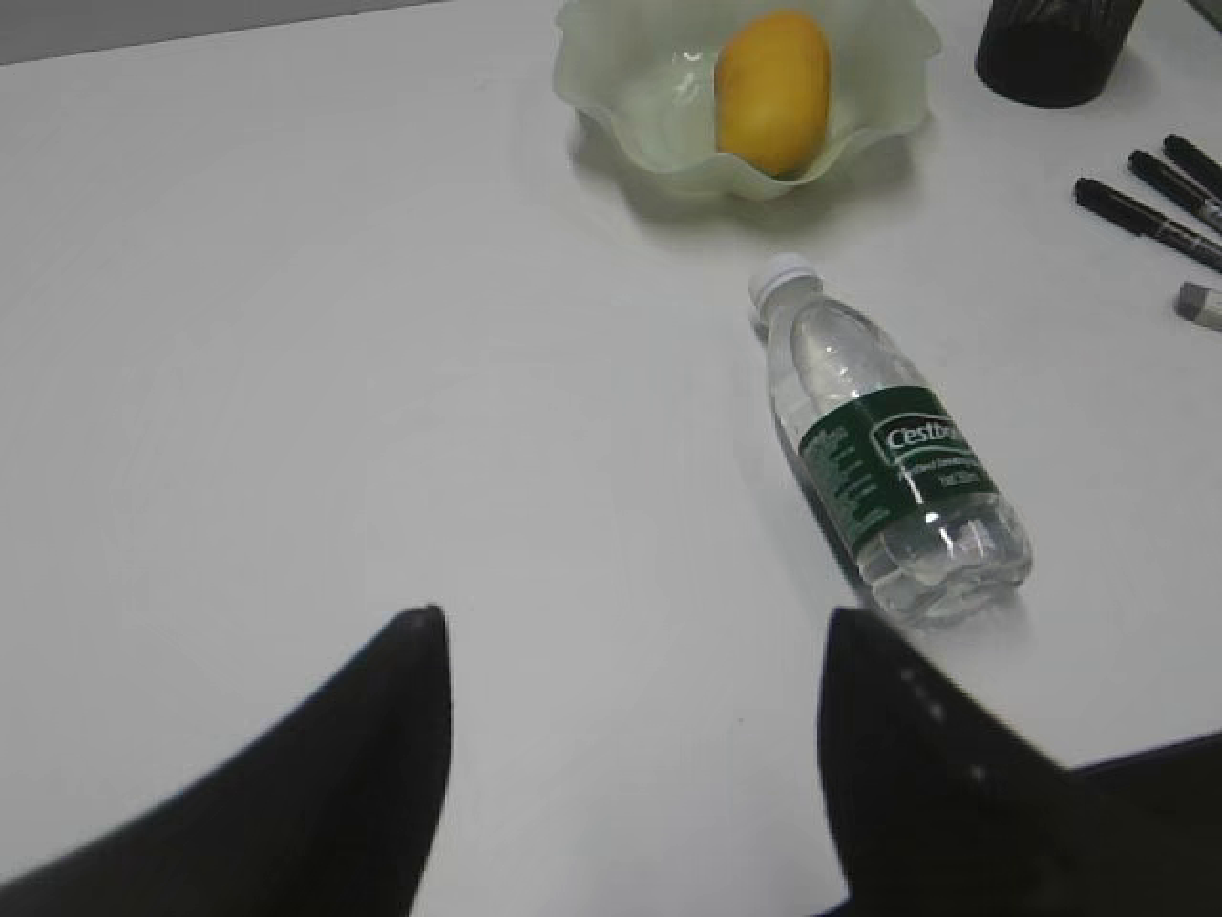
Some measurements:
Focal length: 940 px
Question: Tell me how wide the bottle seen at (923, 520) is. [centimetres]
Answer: 5.7

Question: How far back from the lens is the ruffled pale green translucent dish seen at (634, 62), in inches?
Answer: 22.4

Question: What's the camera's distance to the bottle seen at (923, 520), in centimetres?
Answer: 33.7

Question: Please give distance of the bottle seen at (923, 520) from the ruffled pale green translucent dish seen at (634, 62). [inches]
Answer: 14.0

